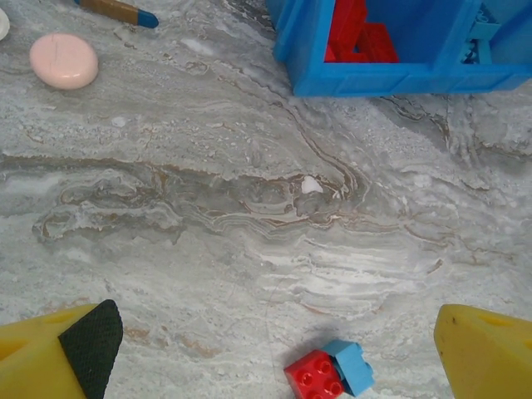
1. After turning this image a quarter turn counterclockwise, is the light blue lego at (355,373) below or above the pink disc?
Above.
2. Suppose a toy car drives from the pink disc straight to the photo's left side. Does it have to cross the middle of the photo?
No.
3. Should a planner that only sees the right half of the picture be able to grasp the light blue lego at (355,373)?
Yes.
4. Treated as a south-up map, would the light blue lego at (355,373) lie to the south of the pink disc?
No.
